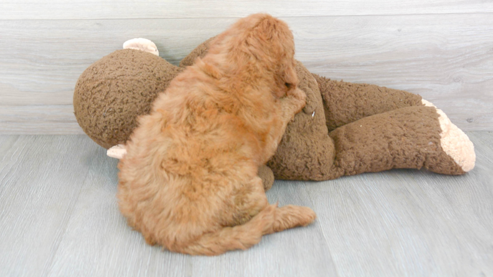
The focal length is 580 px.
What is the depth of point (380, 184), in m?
0.88
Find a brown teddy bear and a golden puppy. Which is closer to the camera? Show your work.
Brown teddy bear: pixel (307, 138), depth ≈ 88.4 cm
Golden puppy: pixel (215, 146), depth ≈ 74.4 cm
Comparison: 74.4 < 88.4
Answer: golden puppy
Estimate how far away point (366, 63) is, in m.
1.00
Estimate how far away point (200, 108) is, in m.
0.75
